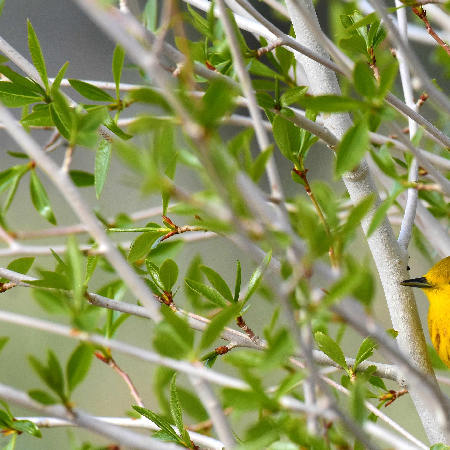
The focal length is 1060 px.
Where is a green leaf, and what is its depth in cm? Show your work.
Pixel: (36, 55)
Endpoints: (27, 20), (48, 90)
Apparent size = sqrt((48 - 27)^2 + (90 - 20)^2) = 73 px
True size: about 2.6 cm
Depth = focal length * true size / apparent size = 1060 * 2.6 / 73 = 37.8 cm
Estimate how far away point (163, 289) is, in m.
0.407
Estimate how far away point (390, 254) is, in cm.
42.5
